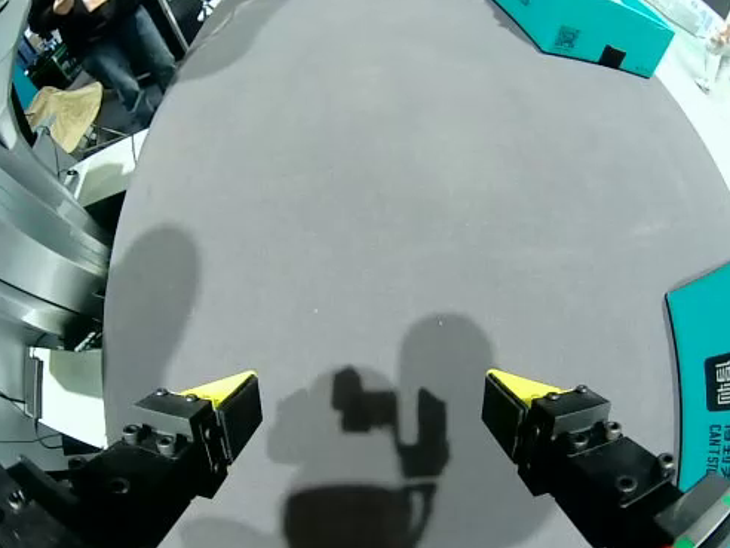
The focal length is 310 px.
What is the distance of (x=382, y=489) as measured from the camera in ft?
0.661

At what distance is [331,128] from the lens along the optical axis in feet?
1.027

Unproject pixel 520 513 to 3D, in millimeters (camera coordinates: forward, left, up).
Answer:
(180, -127, -200)

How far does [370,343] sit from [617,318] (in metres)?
0.234

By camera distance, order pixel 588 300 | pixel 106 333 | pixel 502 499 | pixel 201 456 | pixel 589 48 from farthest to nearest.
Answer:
pixel 589 48 → pixel 106 333 → pixel 588 300 → pixel 502 499 → pixel 201 456

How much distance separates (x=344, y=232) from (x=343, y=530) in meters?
0.257

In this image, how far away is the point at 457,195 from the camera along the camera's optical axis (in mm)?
275

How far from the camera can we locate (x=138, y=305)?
0.870 feet

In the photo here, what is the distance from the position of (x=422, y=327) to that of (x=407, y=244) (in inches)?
2.81

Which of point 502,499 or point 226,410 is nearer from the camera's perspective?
point 226,410

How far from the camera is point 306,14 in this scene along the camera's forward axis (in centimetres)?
42.2

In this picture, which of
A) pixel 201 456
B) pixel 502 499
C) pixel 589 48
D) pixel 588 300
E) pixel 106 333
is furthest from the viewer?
pixel 589 48

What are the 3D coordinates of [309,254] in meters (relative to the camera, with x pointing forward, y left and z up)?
(0.267, 0.048, 0.017)

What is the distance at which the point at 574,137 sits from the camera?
0.955 feet

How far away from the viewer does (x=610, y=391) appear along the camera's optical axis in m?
0.204

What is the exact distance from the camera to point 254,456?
0.215 metres

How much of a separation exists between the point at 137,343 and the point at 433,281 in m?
0.294

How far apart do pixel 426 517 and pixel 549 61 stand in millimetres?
592

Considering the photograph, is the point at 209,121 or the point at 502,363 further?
the point at 209,121

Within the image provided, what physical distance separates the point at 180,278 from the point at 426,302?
231mm

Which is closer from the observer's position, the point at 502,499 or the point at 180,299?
the point at 502,499

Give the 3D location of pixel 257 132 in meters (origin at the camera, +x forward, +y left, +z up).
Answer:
(0.321, 0.124, 0.161)

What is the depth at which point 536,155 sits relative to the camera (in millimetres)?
285
